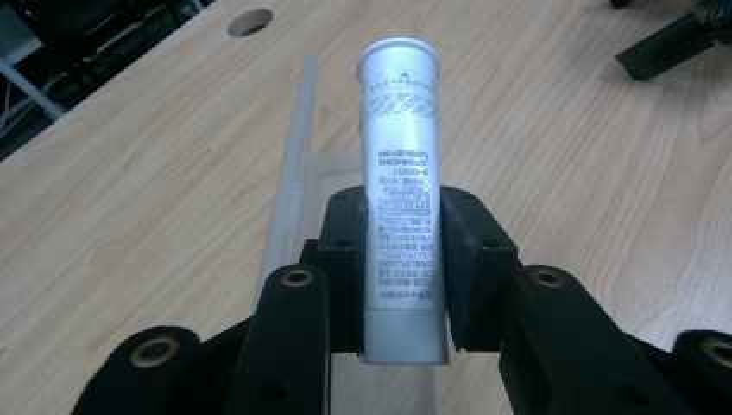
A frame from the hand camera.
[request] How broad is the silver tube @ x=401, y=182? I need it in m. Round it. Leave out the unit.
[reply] 0.02
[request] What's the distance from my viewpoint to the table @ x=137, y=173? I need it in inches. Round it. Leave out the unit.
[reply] 11
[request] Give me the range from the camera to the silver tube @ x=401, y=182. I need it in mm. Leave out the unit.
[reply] 99
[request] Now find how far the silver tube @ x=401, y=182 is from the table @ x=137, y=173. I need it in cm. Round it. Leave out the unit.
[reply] 27
